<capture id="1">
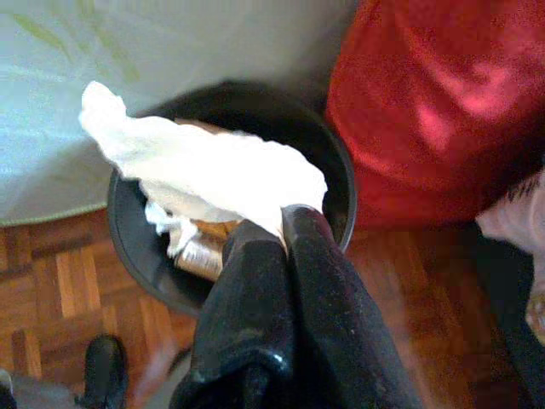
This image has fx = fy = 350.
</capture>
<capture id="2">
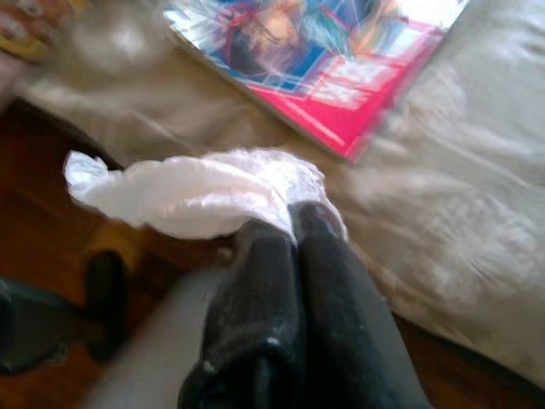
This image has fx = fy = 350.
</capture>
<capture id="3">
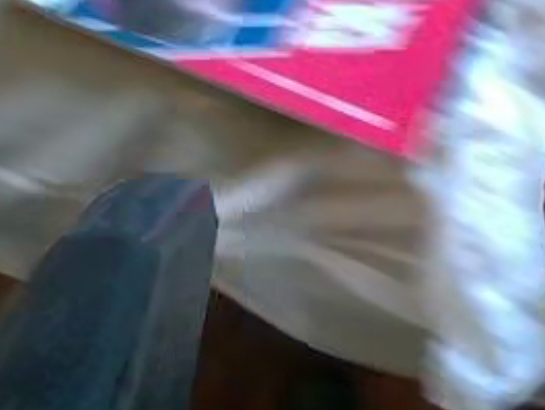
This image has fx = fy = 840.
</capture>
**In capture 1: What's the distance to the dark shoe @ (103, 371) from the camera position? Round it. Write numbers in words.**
Sixty-one centimetres

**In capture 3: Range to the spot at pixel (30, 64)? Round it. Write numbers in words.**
Twenty-eight centimetres

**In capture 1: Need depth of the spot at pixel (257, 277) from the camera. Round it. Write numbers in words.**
Six centimetres

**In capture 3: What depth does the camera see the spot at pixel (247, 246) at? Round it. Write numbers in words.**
Twenty-eight centimetres

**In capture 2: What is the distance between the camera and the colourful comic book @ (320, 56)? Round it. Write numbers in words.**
Twenty-three centimetres

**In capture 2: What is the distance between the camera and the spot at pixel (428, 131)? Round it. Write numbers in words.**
Twenty-five centimetres

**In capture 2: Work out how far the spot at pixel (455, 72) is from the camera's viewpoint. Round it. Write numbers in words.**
Twenty-five centimetres

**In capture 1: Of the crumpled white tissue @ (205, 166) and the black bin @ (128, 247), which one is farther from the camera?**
The black bin

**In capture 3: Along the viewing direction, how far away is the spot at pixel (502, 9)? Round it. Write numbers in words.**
Twenty-five centimetres

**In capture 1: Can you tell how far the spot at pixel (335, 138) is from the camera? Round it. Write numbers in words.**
Forty-two centimetres

